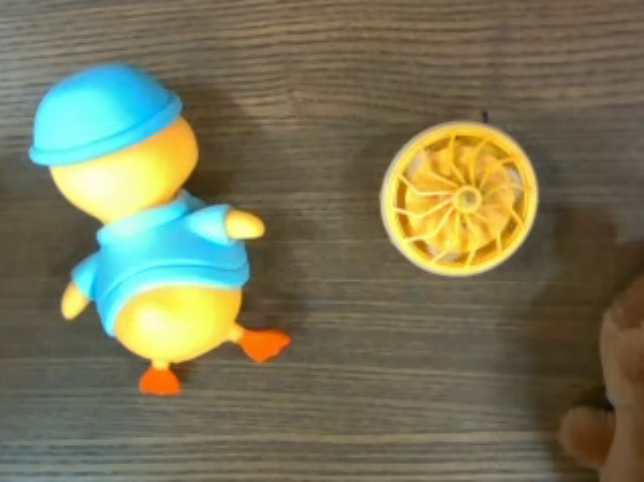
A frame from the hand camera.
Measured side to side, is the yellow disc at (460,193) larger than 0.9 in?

Yes

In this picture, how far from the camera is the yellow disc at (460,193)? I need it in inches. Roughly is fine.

About 9 in

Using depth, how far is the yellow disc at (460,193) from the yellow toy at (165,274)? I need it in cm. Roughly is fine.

About 10 cm

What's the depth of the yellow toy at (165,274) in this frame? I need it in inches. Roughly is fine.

About 8 in

